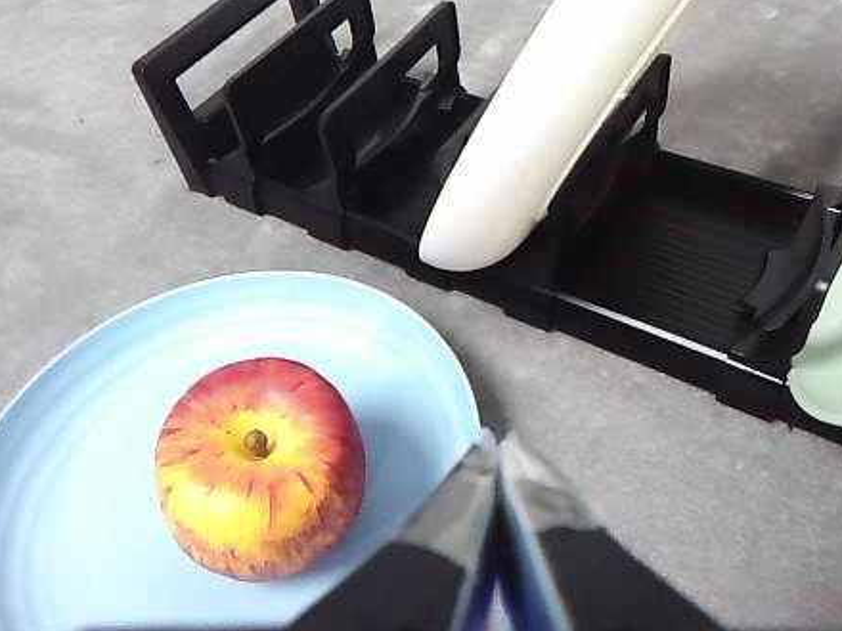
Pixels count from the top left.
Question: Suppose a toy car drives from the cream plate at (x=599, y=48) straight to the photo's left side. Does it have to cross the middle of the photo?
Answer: Yes.

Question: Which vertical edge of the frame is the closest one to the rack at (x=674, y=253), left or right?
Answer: Right.

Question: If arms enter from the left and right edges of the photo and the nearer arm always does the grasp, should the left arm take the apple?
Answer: Yes.

